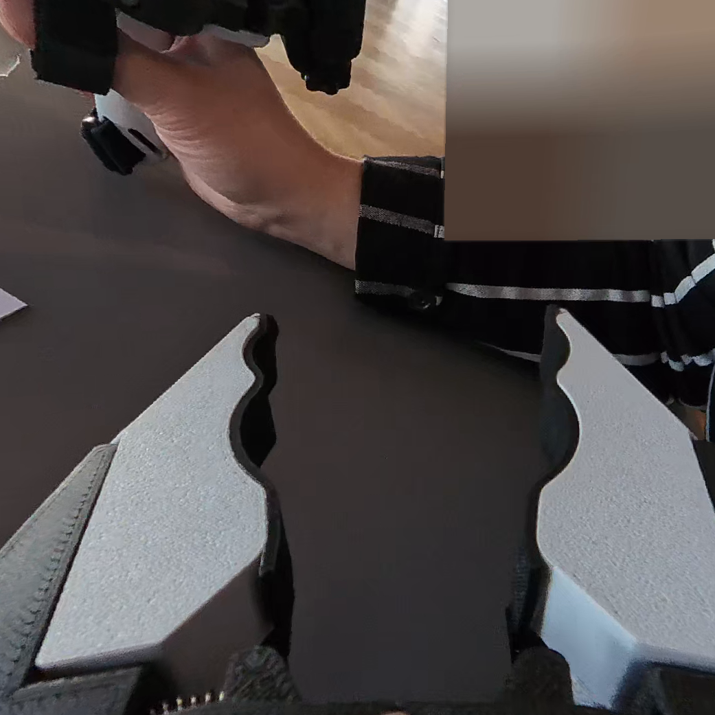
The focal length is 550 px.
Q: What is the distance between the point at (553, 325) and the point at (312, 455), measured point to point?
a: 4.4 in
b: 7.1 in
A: a
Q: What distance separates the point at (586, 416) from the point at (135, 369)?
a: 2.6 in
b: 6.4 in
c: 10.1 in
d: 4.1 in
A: b
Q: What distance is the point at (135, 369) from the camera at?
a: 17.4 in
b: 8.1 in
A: b
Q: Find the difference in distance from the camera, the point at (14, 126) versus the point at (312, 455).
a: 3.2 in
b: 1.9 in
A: a
